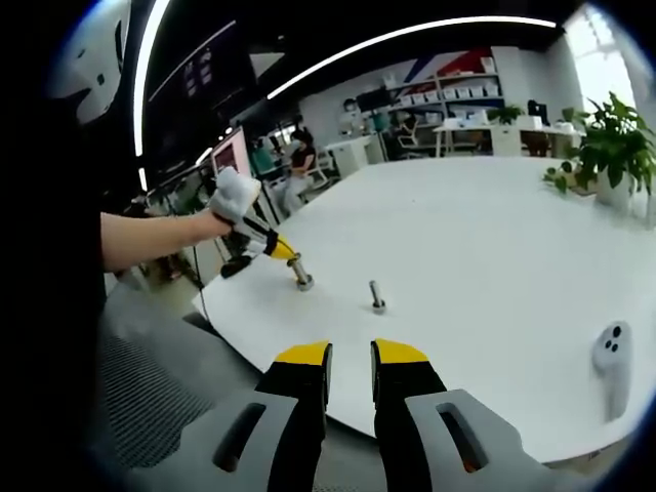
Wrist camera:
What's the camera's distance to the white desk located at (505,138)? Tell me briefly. 1925mm from the camera.
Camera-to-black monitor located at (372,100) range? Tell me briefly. Estimated at 3542mm.
